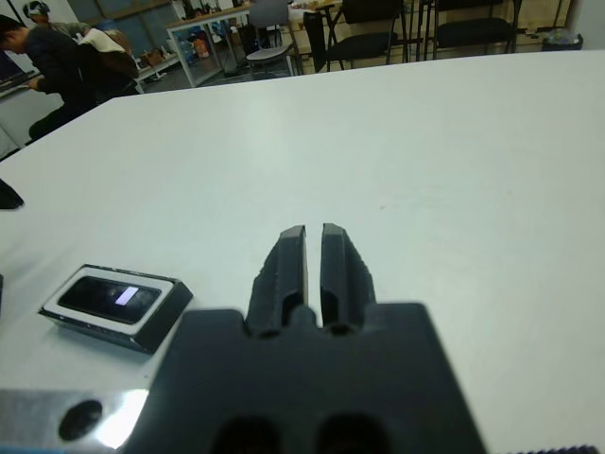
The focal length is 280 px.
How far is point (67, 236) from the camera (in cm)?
31.6
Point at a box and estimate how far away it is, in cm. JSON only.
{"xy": [144, 336], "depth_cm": 18.0}
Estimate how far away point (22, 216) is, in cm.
37.8
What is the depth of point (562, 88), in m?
0.349
